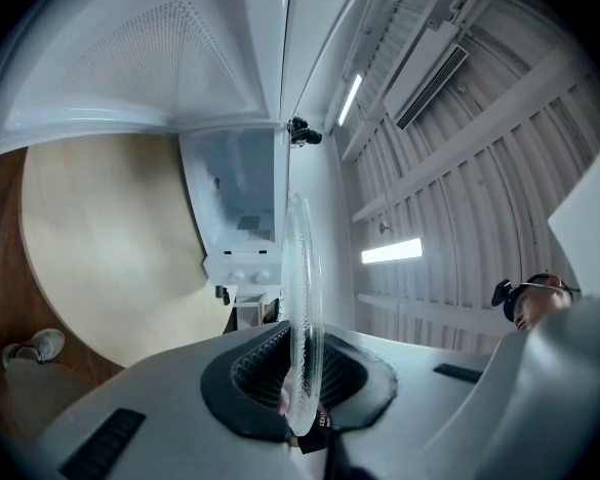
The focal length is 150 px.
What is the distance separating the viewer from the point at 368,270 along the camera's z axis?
10.548 ft

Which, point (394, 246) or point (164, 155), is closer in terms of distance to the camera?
point (164, 155)

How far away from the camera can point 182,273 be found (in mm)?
307

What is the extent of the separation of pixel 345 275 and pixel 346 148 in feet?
10.422

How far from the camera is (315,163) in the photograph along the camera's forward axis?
354.3 centimetres

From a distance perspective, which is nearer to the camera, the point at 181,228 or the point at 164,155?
the point at 164,155

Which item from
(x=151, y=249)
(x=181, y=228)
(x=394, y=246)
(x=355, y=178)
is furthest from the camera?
(x=355, y=178)

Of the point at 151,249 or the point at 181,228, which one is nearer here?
the point at 151,249

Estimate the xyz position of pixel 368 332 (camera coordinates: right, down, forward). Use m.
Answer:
(1.550, 2.050, 2.976)

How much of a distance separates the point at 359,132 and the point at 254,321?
4.423 meters

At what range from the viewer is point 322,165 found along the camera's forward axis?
356.2cm

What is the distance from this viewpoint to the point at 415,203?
1988 millimetres

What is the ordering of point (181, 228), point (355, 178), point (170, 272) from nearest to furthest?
point (170, 272) < point (181, 228) < point (355, 178)

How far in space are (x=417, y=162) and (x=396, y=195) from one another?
601 millimetres

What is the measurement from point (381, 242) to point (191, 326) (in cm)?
314.7

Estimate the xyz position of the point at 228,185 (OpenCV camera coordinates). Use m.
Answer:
(-0.246, -0.192, 0.492)

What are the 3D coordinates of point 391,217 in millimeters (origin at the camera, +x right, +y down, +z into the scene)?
(1622, -403, 2548)

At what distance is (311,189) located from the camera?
3400mm

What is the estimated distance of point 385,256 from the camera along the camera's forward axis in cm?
188.6

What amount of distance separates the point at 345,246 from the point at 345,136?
9.718 feet

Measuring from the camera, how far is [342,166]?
3627 mm

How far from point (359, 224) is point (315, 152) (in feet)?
6.789

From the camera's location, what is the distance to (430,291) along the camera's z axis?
1703 millimetres
